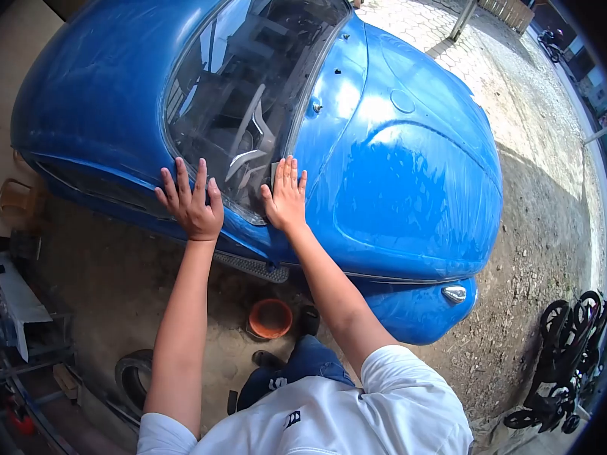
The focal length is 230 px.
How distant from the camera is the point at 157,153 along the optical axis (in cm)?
30.7

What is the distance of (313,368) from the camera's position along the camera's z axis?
23.52 inches

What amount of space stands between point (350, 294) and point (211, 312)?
1288mm

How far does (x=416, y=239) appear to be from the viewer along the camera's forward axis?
25.25 inches

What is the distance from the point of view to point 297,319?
1388mm

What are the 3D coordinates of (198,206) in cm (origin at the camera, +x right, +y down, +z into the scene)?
(-18.0, -3.7, 37.2)

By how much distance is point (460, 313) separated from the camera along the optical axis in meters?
0.826

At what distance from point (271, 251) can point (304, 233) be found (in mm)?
140

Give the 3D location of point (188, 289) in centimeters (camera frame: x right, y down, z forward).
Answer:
(-19.3, 10.5, 34.9)

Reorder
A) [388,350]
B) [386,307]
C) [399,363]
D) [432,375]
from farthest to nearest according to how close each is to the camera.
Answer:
1. [386,307]
2. [388,350]
3. [399,363]
4. [432,375]

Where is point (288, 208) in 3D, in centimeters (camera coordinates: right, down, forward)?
(-3.5, -4.4, 54.2)

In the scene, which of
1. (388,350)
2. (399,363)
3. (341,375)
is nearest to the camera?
(399,363)

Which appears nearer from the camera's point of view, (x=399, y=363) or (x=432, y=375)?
(x=432, y=375)

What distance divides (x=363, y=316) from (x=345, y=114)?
521 millimetres

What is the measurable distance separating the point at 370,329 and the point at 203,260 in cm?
31.6

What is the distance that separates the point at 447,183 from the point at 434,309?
1.530ft

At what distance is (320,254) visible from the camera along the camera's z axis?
0.496 meters

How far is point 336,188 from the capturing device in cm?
60.2

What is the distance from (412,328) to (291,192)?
2.253ft

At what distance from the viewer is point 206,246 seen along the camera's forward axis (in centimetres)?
40.7

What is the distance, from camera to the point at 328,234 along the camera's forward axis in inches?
24.10

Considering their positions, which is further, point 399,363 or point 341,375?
point 341,375
